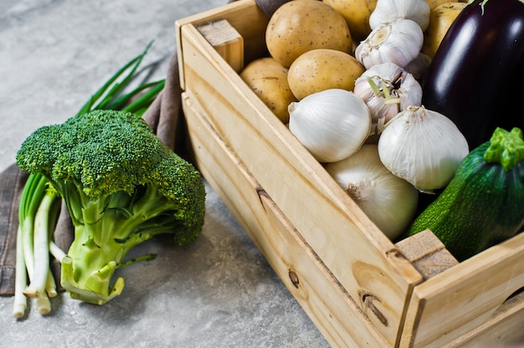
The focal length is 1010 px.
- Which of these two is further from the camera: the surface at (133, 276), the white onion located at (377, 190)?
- The surface at (133, 276) is further away.
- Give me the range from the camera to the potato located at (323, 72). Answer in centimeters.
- Its depth is about 87.1 cm.
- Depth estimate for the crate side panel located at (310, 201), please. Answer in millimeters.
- Depth: 816 mm.
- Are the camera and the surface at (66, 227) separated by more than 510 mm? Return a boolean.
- True
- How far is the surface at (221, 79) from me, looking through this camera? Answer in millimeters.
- Roughly 905 mm.
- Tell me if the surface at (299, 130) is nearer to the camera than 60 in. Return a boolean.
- True
